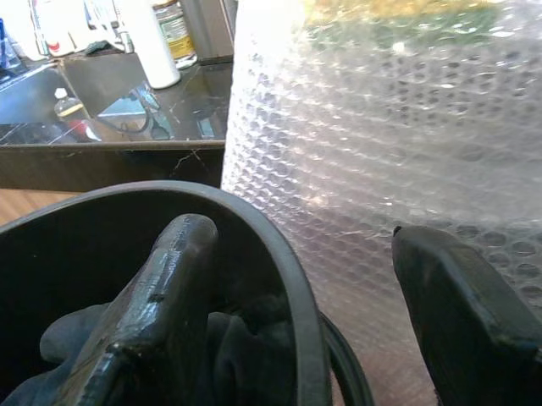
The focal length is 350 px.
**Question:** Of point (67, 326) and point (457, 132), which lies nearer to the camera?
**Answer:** point (457, 132)

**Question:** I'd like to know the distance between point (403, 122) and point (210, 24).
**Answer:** 0.602 meters

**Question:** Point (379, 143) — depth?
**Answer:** 0.142 meters

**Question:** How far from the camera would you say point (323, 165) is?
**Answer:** 0.167 meters

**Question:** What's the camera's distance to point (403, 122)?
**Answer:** 0.134 meters

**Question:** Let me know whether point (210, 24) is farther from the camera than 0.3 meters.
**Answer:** yes

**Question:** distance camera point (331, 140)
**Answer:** 0.158 meters

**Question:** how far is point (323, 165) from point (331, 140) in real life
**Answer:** 0.014 meters

